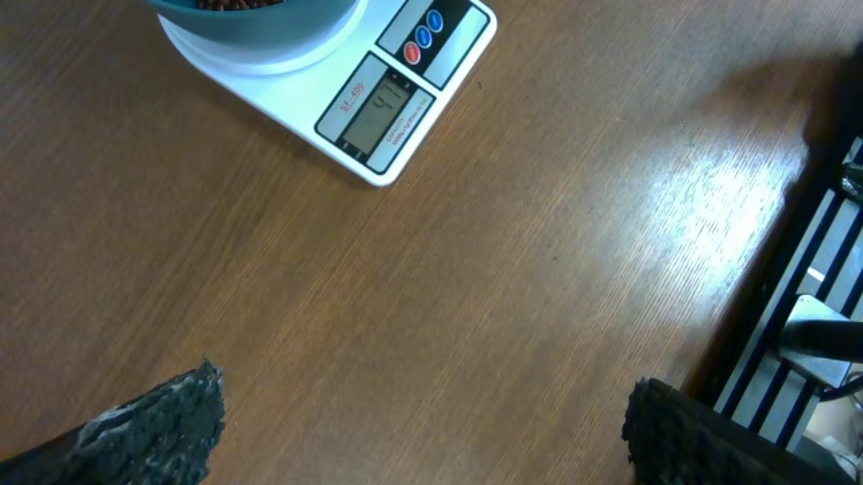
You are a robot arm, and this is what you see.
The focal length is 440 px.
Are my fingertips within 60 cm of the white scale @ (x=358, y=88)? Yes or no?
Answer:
yes
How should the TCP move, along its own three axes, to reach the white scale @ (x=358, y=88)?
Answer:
left: 5.0 cm, up: 3.6 cm and forward: 24.0 cm
